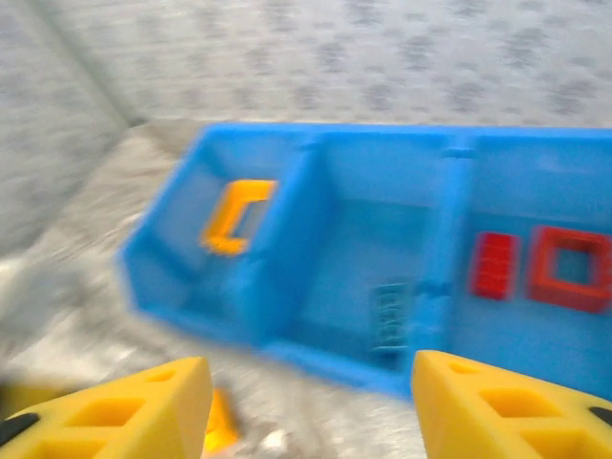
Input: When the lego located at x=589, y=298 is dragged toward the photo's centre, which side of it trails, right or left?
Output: right
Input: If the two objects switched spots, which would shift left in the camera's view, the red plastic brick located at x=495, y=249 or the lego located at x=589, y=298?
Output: the lego
